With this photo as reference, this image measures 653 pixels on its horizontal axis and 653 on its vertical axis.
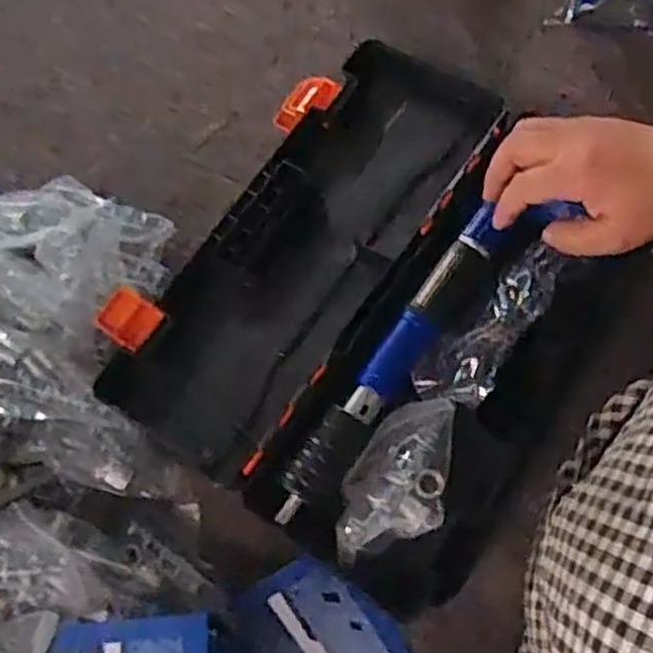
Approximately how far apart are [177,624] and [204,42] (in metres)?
0.512

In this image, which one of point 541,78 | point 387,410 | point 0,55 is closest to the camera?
point 387,410

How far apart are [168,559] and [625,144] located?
0.429m

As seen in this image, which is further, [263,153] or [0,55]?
[0,55]

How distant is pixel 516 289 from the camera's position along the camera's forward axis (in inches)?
19.47

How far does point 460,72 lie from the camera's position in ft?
2.298

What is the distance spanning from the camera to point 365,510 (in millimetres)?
488

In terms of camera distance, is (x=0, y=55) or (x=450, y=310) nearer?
(x=450, y=310)

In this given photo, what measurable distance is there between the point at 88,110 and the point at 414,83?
1.018 feet

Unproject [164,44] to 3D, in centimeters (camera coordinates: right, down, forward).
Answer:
(-14.6, -26.4, 74.9)

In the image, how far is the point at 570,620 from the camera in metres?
0.274

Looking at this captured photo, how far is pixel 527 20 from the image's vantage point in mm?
674

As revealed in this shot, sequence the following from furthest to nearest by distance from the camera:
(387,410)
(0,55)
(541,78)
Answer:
1. (0,55)
2. (541,78)
3. (387,410)

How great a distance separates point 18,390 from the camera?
584mm

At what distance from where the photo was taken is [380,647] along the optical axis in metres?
0.553

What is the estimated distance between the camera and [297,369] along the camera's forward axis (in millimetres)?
550

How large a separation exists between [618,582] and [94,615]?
1.381 ft

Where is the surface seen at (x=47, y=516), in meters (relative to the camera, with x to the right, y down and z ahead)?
(-0.192, 0.134, 0.584)

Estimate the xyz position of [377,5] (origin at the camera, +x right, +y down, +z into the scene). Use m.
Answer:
(0.051, -0.301, 0.718)

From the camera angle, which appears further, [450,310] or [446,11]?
[446,11]

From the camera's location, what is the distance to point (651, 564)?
245 millimetres

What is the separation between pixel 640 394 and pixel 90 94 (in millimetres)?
573

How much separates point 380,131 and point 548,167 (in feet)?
0.598
